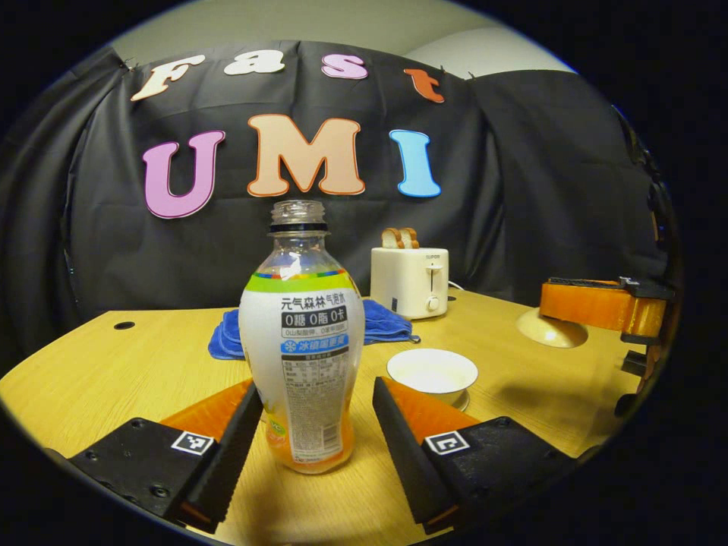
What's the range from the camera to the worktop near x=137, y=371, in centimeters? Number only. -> 18.6
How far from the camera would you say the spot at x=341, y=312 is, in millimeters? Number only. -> 98
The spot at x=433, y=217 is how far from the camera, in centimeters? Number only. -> 85.5
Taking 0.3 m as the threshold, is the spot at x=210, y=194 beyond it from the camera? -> Yes
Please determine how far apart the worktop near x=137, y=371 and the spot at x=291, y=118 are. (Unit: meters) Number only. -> 0.834
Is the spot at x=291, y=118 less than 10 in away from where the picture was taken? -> No
